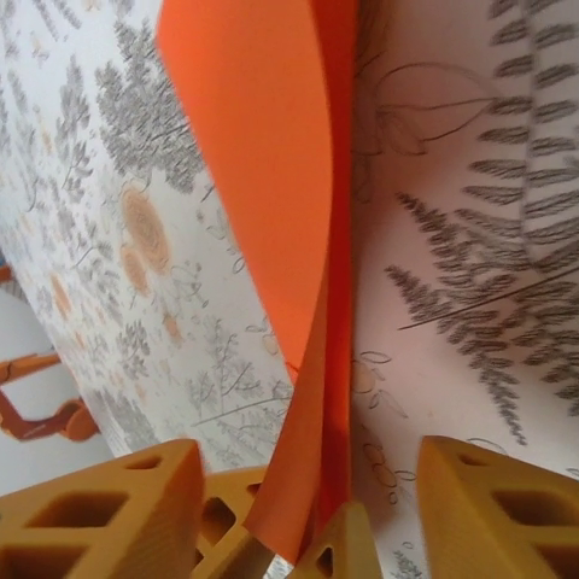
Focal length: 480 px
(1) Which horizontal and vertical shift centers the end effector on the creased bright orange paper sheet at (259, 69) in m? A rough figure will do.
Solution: Shift 0.01 m to the left and 0.07 m up.
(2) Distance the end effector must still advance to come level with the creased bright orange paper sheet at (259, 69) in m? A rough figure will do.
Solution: Roughly 0.05 m ahead of the tips.
